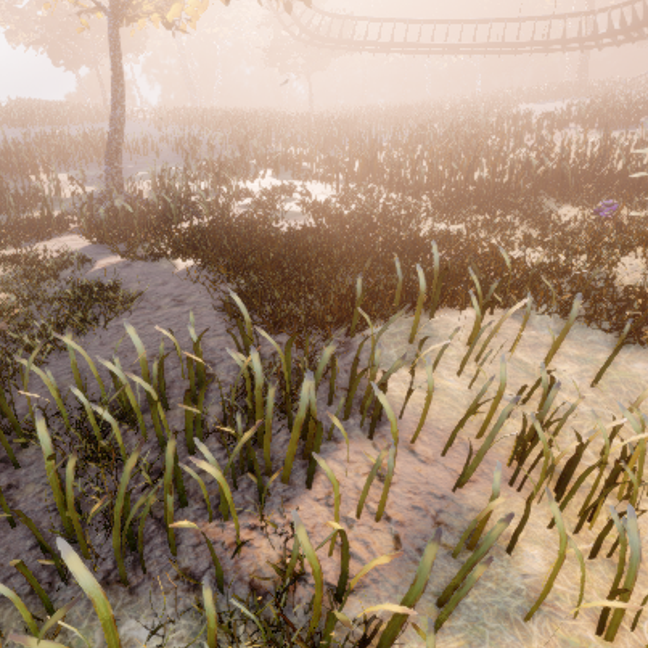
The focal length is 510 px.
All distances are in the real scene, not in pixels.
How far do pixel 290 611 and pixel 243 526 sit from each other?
842 millimetres

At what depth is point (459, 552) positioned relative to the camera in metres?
3.98

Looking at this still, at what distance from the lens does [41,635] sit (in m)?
2.14

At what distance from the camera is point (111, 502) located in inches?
154

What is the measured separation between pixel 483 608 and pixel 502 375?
2707 millimetres

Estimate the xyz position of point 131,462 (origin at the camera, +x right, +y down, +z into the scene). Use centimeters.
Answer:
(-129, 92, 322)

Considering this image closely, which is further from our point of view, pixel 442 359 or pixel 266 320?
pixel 266 320

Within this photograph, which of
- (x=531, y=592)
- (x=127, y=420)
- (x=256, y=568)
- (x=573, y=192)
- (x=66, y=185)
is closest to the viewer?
(x=256, y=568)

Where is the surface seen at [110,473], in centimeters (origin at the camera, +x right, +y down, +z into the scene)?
(-202, 141, 453)

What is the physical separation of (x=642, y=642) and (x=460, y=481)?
1756 mm

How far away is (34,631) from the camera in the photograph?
2758 mm

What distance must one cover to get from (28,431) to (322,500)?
3.20m

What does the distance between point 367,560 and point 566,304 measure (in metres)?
6.74

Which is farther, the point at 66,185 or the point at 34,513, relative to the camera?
the point at 66,185

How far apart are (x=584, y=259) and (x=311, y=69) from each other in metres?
48.2

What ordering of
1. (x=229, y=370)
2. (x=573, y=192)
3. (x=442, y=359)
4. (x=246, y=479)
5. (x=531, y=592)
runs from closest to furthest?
(x=531, y=592)
(x=246, y=479)
(x=229, y=370)
(x=442, y=359)
(x=573, y=192)

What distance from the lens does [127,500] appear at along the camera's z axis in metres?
3.46

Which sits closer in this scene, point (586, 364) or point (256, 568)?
point (256, 568)

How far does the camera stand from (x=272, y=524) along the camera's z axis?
3.71m

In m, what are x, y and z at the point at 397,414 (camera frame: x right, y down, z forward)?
(0.84, 1.08, 6.03)

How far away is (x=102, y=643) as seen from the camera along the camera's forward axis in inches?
115

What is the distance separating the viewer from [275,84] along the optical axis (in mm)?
76404

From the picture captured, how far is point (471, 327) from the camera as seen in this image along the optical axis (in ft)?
27.6
